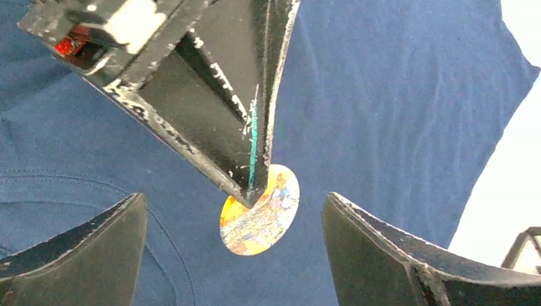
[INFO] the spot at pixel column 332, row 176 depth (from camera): 32.3 centimetres.
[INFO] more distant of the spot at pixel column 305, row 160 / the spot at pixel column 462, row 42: The spot at pixel column 462, row 42.
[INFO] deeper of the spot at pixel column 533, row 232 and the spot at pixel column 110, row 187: The spot at pixel column 533, row 232.
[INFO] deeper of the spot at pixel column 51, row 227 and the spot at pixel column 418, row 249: The spot at pixel column 51, row 227.
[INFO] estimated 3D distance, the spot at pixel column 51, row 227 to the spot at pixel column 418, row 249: 19.7 centimetres.
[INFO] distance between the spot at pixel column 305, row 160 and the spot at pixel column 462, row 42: 31.2 centimetres.
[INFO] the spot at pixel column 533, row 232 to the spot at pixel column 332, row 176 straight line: 32.5 centimetres.
